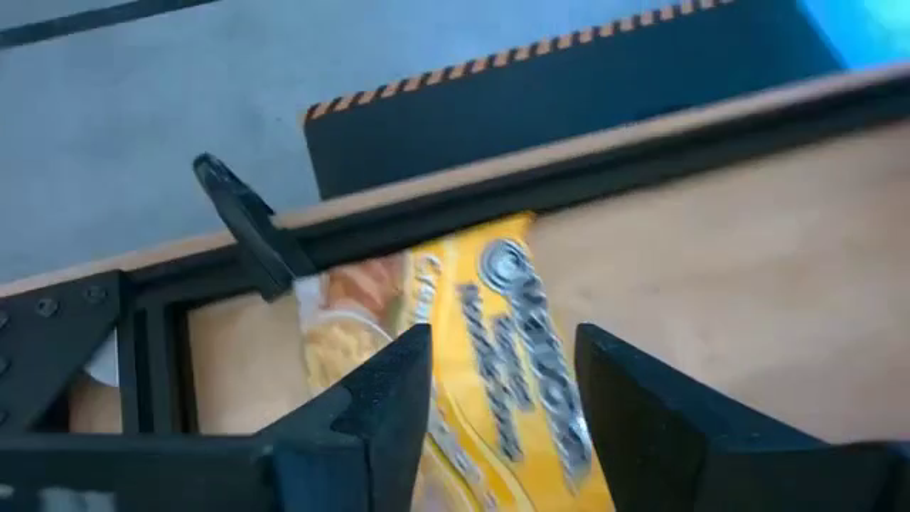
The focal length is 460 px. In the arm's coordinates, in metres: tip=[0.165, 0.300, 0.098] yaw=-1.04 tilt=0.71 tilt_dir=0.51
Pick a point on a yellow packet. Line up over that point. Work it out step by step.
Yellow packet: pixel (498, 334)
Where the gripper would land: (482, 377)
Gap right in the image ~ 0.007 m
Gap up in the image ~ 0.017 m
Image right, in the arm's axes = (cos(yaw), sin(yaw)) = (cos(-1.04), sin(-1.04)) = (0.506, -0.862)
Image up, in the arm's axes = (-sin(yaw), cos(yaw)) = (0.862, 0.506)
Move = gap right * image right + gap up * image up = 0.007 * (0.506, -0.862) + 0.017 * (0.862, 0.506) = (0.018, 0.003) m
New position = tip + move = (0.165, 0.300) + (0.018, 0.003) = (0.183, 0.303) m
Length of the move = sqrt(0.018**2 + 0.003**2) = 0.018 m
Lined up to begin with (within 0.02 m)? 0.018 < 0.02, so yes
